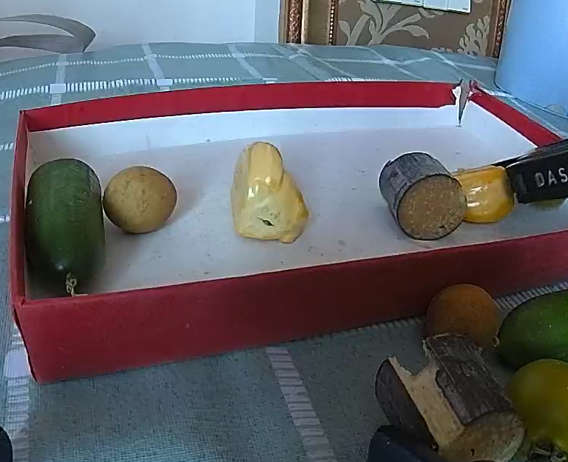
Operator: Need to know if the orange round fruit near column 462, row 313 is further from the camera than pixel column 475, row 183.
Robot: No
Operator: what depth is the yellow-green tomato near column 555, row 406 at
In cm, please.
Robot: 14.3 centimetres
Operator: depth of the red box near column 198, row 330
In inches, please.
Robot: 6.8 inches
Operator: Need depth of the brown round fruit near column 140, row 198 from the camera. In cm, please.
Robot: 23.0 centimetres
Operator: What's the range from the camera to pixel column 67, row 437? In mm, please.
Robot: 147 millimetres
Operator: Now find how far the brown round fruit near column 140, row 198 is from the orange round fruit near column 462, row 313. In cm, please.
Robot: 13.8 centimetres
